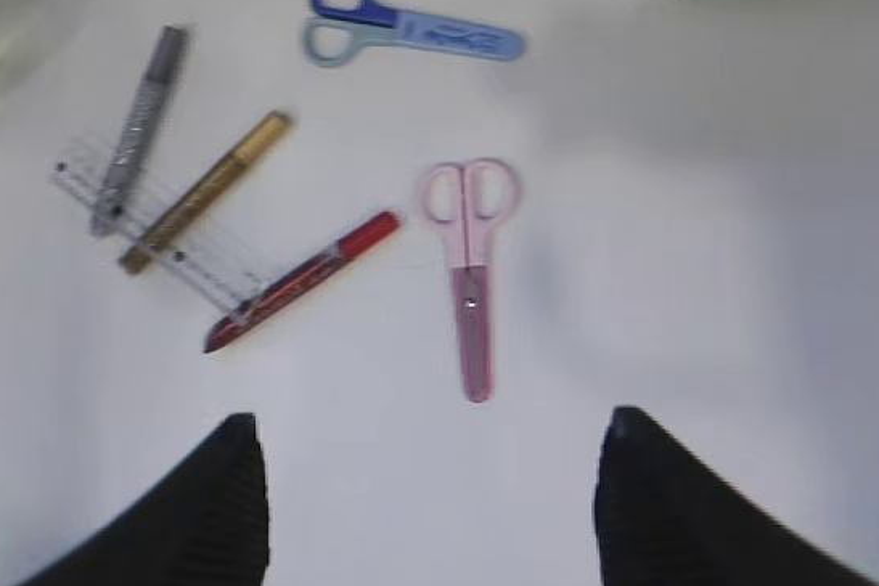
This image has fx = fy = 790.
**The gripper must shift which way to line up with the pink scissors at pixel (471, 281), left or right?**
right

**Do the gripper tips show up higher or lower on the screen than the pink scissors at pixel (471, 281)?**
lower

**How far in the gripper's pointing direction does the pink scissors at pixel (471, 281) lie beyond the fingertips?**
10.3 inches

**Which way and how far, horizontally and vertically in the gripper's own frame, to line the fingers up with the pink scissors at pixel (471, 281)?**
right by 1.1 inches, down by 3.9 inches

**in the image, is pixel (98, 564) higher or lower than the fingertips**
lower

